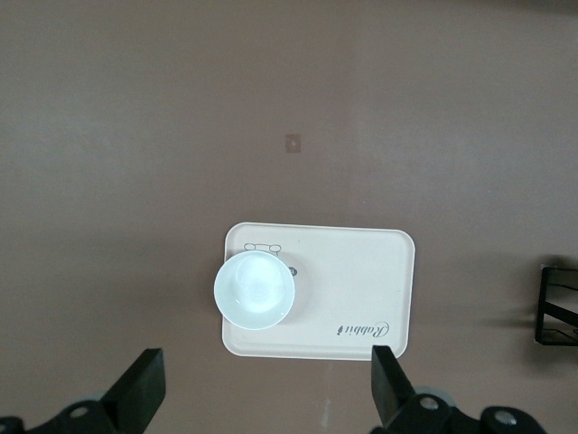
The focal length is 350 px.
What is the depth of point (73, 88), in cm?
54.2
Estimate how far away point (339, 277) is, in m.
0.57
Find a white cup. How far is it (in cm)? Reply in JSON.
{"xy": [254, 282], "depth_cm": 55.4}
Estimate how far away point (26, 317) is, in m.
0.57
